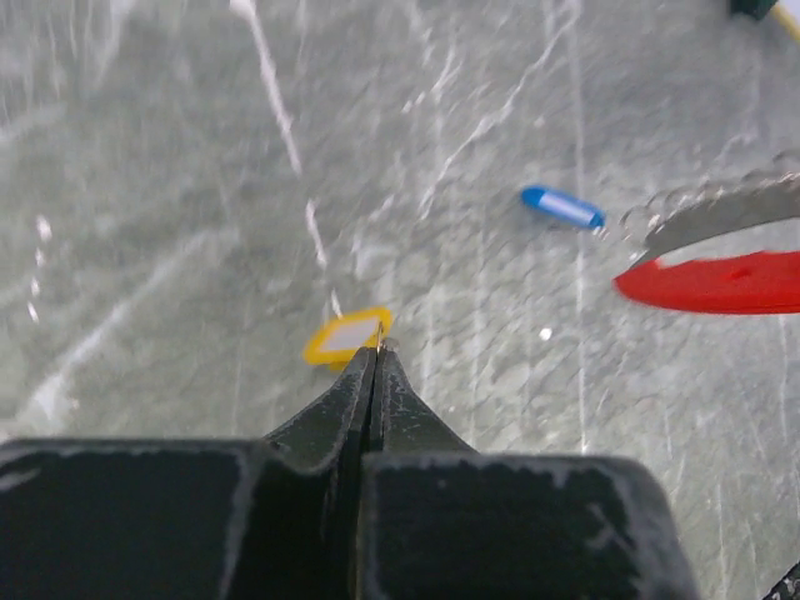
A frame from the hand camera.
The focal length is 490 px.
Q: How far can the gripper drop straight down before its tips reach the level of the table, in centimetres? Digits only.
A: 7.5
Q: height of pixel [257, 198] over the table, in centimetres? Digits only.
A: 0.0
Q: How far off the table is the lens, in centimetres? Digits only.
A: 20.9
